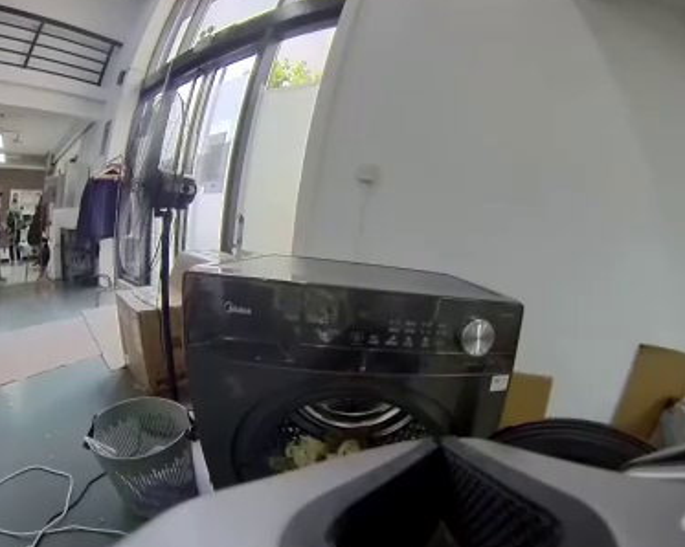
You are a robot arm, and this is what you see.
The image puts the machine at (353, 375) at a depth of 423 millimeters.
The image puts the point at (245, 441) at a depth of 470 millimeters.
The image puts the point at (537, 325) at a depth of 899 millimeters.
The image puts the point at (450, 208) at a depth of 1078 millimeters.
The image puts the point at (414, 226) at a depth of 1164 millimeters.
